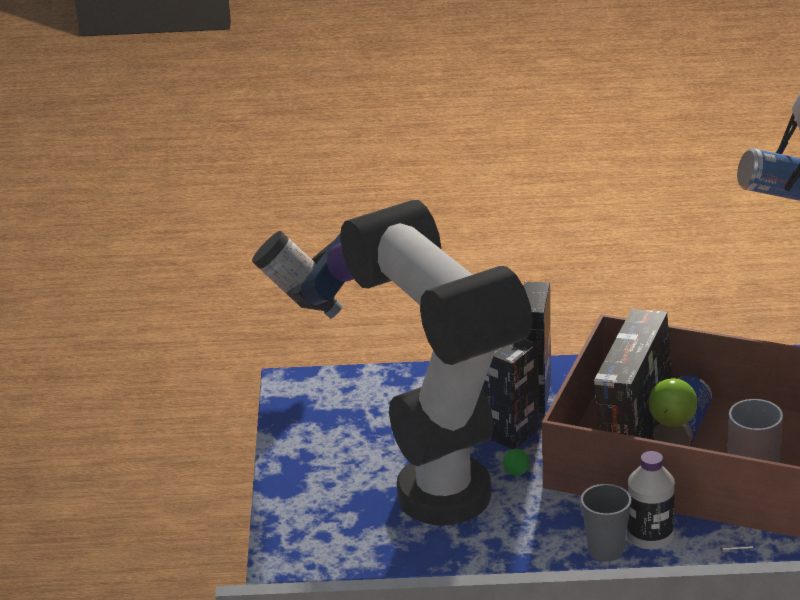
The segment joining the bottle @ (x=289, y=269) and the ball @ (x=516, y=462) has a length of 0.49 m.
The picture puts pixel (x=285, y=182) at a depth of 5.59 m.
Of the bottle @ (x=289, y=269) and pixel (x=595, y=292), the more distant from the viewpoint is pixel (x=595, y=292).
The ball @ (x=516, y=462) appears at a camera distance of 3.24 m.
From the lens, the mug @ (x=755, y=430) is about 3.15 m away.
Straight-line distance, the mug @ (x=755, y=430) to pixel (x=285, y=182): 2.62 m.
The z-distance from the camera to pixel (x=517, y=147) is 5.69 m.
